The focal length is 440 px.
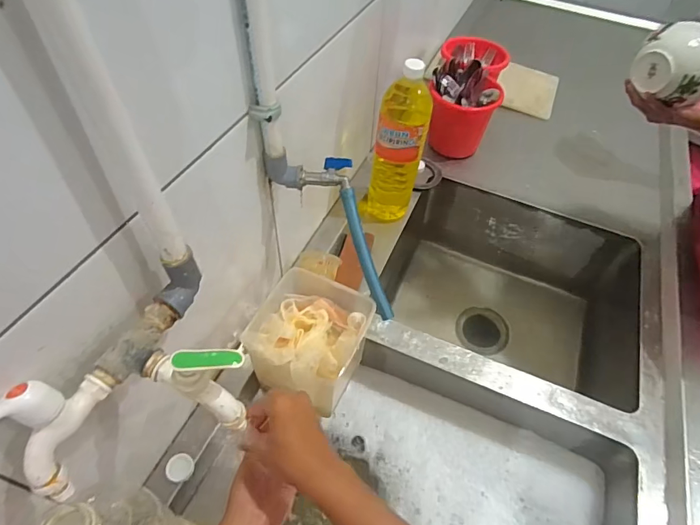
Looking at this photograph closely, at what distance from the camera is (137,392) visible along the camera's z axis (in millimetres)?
491

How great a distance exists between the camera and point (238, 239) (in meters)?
0.57

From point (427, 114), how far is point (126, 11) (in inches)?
18.94

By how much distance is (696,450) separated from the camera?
615 mm

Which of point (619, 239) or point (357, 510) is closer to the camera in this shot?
point (357, 510)

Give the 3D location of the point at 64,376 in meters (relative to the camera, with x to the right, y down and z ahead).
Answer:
(-0.235, 0.094, 0.372)

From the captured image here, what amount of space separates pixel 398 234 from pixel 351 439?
38.9cm

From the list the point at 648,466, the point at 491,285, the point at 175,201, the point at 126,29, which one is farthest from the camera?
the point at 491,285

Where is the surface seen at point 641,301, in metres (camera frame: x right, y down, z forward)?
(0.545, 0.072, 0.799)

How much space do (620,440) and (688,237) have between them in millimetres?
442

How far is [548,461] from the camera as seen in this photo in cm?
71.4

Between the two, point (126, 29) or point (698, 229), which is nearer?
point (126, 29)

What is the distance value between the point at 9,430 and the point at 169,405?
22.6 cm

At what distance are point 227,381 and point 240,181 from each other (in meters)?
0.30

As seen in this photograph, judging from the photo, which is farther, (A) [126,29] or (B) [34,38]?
(A) [126,29]

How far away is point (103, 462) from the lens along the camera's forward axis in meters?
0.47

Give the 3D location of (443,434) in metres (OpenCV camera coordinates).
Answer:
(0.158, 0.292, 0.742)

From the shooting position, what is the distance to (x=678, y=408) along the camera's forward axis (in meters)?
0.66

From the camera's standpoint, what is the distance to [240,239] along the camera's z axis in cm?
57.6

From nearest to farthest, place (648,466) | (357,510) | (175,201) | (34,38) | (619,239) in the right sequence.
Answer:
(34,38) → (357,510) → (175,201) → (648,466) → (619,239)

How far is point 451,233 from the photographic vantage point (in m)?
1.13

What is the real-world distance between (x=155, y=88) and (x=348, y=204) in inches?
10.78

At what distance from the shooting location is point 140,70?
1.130ft
